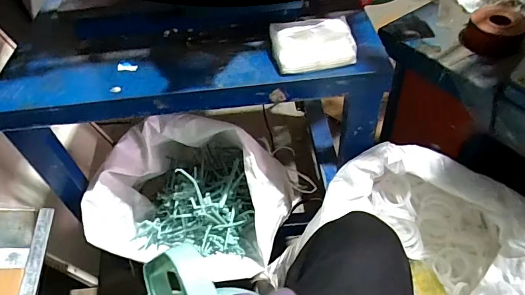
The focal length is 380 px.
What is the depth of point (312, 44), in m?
0.57
